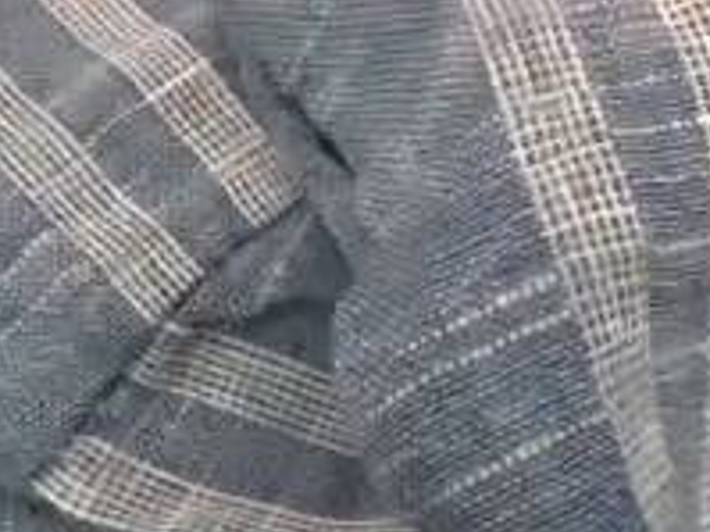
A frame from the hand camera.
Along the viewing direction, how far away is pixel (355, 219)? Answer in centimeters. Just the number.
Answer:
12.2
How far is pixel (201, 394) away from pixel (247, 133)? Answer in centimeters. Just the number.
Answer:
3.0
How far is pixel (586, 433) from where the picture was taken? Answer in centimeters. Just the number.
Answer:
9.3
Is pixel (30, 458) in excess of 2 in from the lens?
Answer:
yes
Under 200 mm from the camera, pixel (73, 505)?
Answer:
yes
